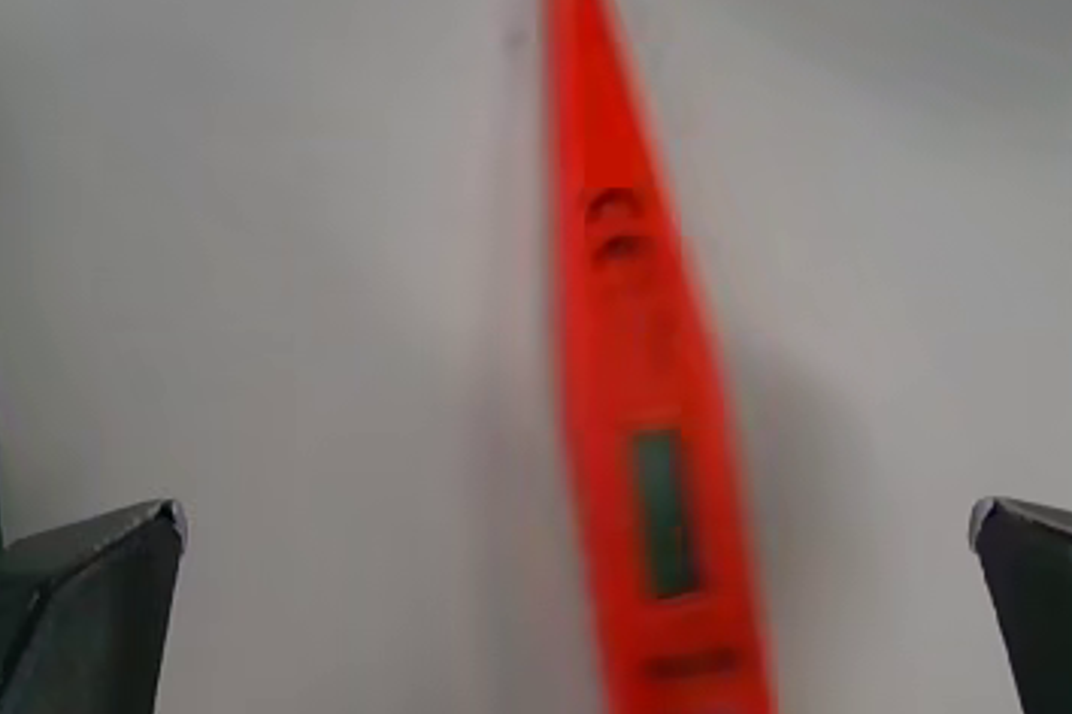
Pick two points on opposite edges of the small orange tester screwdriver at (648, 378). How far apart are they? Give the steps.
Real size ≈ 1.6 cm
Opposite edges: (563, 392), (715, 368)
Size in pixels = √((715 − 563)² + (392 − 368)²) = 154 px
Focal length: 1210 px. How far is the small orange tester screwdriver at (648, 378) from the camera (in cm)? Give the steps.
Depth = focal length × real size ÷ size in pixels = 1210 × 1.6 ÷ 154 = 12.6 cm
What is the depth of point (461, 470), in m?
0.130
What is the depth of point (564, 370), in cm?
12.6
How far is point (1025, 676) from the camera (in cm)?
9.6
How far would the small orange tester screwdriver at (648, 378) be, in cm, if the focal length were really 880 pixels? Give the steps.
Depth = focal length × real size ÷ size in pixels = 880 × 1.6 ÷ 154 = 9.1 cm
